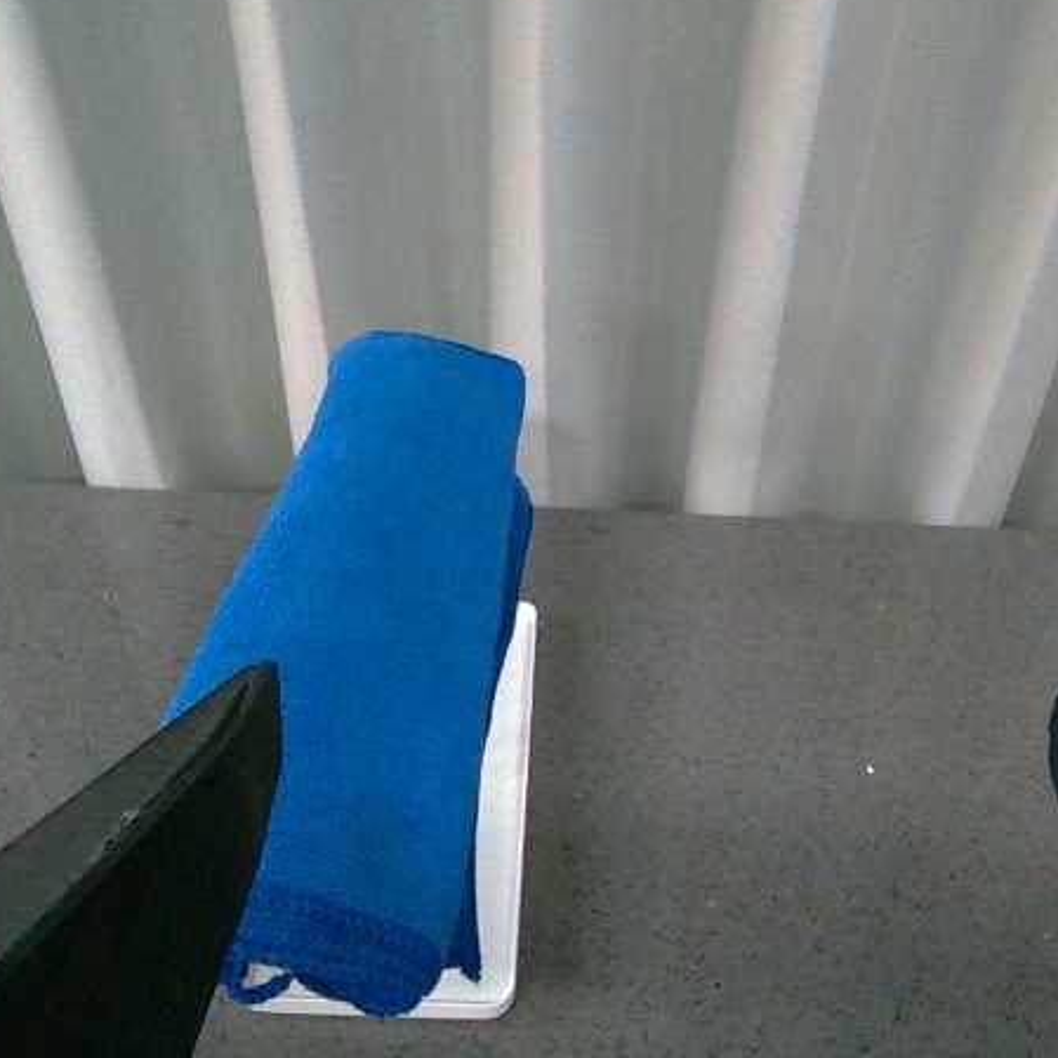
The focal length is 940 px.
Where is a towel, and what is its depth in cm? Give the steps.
Location: (375, 585)
Opposite edges: (197, 653), (494, 688)
Span in the image = √((494 - 197)² + (688 - 653)²) = 299 px
Actual span ≈ 9.8 cm
Distance = focal length · actual span / span in the image = 940 · 9.8 / 299 = 30.8 cm
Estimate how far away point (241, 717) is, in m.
0.090
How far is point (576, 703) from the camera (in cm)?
50.9
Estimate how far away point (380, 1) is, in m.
0.522
